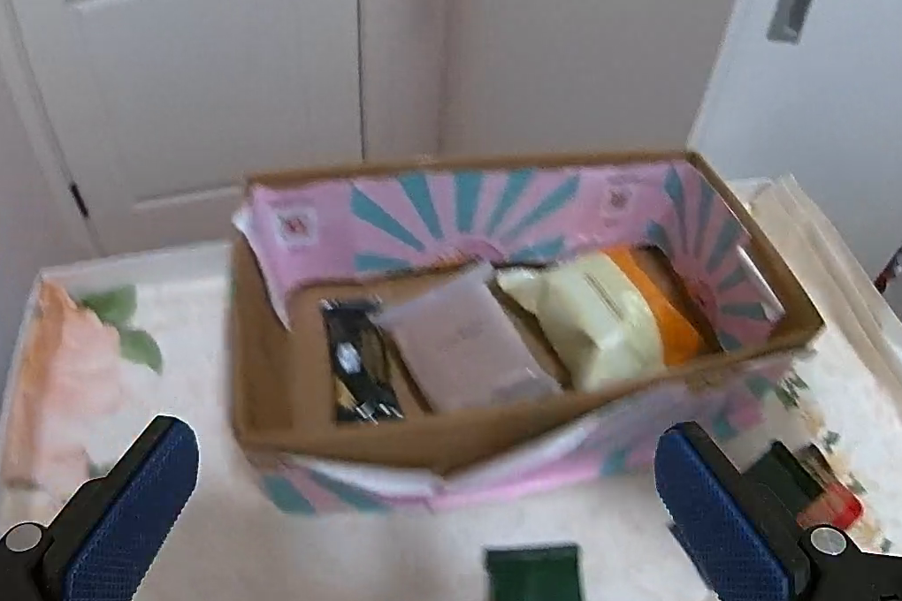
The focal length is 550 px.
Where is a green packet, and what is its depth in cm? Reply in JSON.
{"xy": [534, 587], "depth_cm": 24.7}
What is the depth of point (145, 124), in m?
1.096
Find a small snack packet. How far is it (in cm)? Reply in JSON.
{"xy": [607, 320], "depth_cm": 31.2}
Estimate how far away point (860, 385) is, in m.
0.338
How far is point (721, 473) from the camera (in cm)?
8.3
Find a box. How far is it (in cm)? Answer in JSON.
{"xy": [342, 232], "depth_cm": 34.8}
